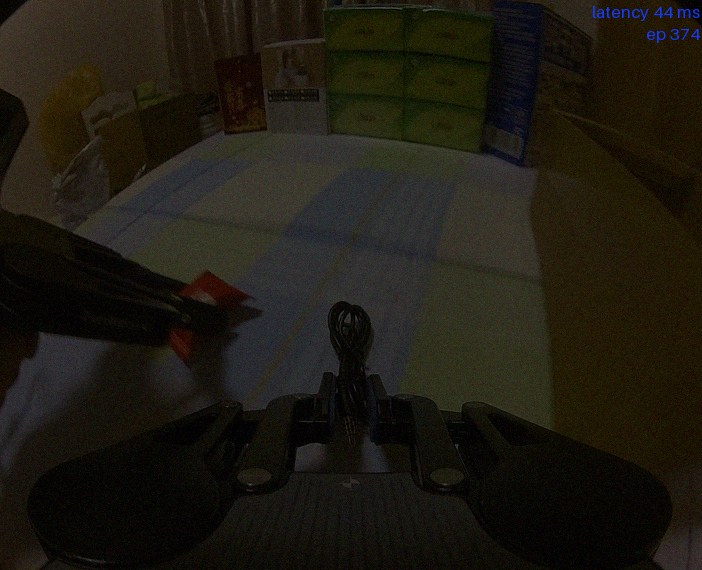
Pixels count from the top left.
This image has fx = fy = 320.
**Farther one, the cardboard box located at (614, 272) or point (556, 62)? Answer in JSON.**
{"result": "point (556, 62)"}

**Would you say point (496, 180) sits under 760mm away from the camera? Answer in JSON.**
{"result": true}

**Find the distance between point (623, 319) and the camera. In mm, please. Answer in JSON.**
{"result_mm": 95}

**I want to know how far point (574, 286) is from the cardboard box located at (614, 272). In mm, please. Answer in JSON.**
{"result_mm": 54}

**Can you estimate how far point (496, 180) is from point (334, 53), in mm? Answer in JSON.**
{"result_mm": 315}

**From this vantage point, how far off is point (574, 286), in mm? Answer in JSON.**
{"result_mm": 159}

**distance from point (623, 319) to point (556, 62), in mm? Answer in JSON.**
{"result_mm": 465}

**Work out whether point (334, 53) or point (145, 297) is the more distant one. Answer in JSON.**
{"result": "point (334, 53)"}

